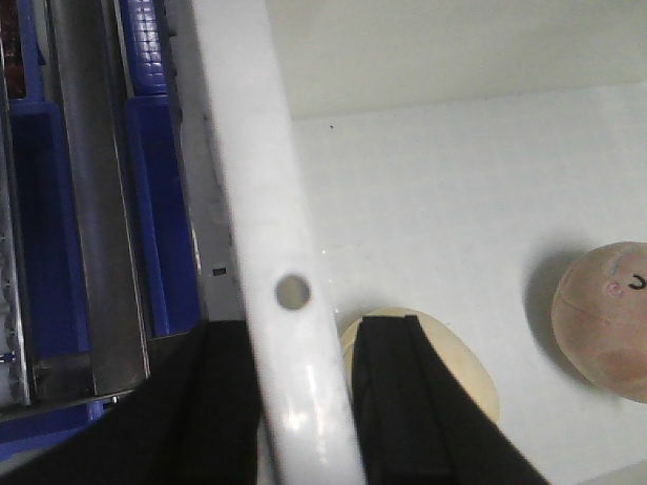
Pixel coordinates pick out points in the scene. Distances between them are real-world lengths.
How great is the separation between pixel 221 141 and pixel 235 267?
22 mm

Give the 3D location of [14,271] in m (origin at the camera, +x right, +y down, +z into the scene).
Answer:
(-0.232, 0.022, 0.385)

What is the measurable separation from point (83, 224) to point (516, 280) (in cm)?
30.5

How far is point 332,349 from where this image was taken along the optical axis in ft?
0.270

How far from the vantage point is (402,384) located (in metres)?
0.088

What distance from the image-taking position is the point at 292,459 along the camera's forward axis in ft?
0.259

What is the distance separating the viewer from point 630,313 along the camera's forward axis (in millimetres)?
274

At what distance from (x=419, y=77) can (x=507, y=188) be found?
0.359 feet

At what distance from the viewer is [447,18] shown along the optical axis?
253 mm

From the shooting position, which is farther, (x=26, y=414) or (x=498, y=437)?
(x=26, y=414)

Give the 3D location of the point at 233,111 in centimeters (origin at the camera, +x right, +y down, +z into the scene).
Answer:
(-1.6, -2.3, 8.9)

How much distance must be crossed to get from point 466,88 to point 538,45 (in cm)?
5.1

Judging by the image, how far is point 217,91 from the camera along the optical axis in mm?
89

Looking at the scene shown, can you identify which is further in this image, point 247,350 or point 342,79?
point 342,79

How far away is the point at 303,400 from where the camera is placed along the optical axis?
81mm

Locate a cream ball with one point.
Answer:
(462,372)

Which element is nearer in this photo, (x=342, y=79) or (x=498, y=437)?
(x=498, y=437)

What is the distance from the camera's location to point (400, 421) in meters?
0.080
